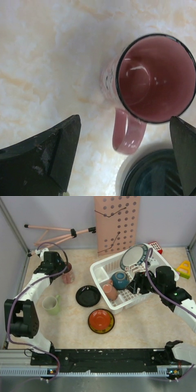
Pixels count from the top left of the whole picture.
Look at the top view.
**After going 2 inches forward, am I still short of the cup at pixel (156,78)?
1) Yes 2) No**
1

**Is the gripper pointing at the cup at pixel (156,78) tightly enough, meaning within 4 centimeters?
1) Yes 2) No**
2

